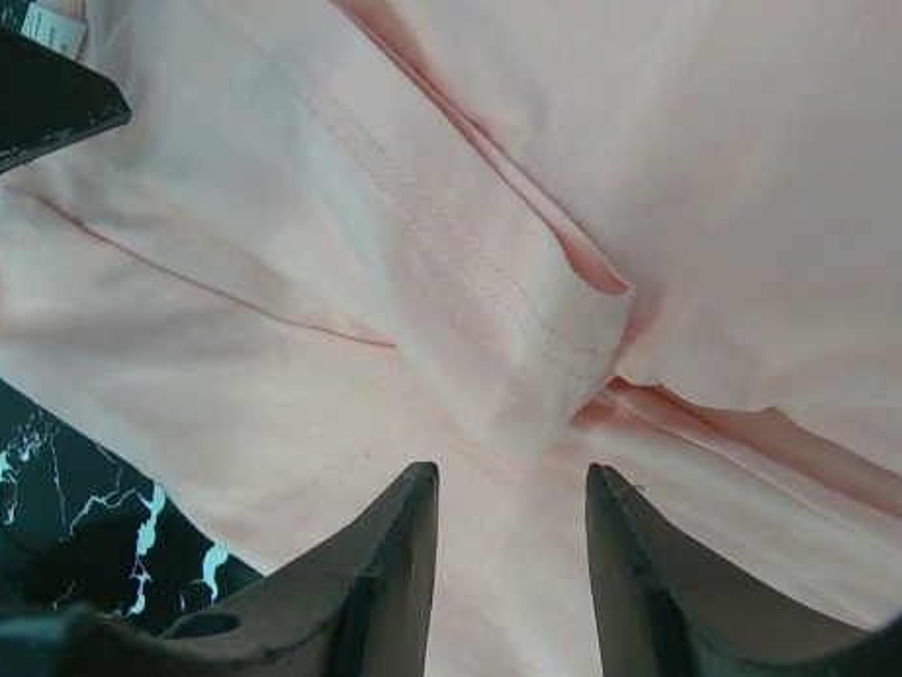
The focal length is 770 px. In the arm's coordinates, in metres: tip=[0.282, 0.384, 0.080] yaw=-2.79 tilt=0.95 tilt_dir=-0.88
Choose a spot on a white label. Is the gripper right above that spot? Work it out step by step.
White label: pixel (69, 34)
Where the gripper would land: (602, 459)
Error right in the image ~ -0.197 m
Error up in the image ~ 0.148 m
Image right, in the arm's axes = (cos(yaw), sin(yaw)) = (cos(-2.79), sin(-2.79)) = (-0.939, -0.344)
Image up, in the arm's axes = (-sin(yaw), cos(yaw)) = (0.344, -0.939)
Move = error right * image right + error up * image up = -0.197 * (-0.939, -0.344) + 0.148 * (0.344, -0.939) = (0.236, -0.071) m
Goal = tip + move = (0.282, 0.384) + (0.236, -0.071) = (0.518, 0.313) m
Distance to move = sqrt(0.236**2 + (-0.071)**2) = 0.246 m
Lined up (within 0.02 m)? 0.246 >= 0.02, so no
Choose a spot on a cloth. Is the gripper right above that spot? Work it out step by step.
Cloth: pixel (521, 194)
Where the gripper would land: (602, 459)
Error right in the image ~ -0.019 m
Error up in the image ~ 0.070 m
Image right, in the arm's axes = (cos(yaw), sin(yaw)) = (cos(-2.79), sin(-2.79)) = (-0.939, -0.344)
Image up, in the arm's axes = (-sin(yaw), cos(yaw)) = (0.344, -0.939)
Move = error right * image right + error up * image up = -0.019 * (-0.939, -0.344) + 0.070 * (0.344, -0.939) = (0.042, -0.059) m
Goal = tip + move = (0.282, 0.384) + (0.042, -0.059) = (0.324, 0.325) m
Distance to move = sqrt(0.042**2 + (-0.059)**2) = 0.072 m
Lined up (within 0.02 m)? 0.072 >= 0.02, so no
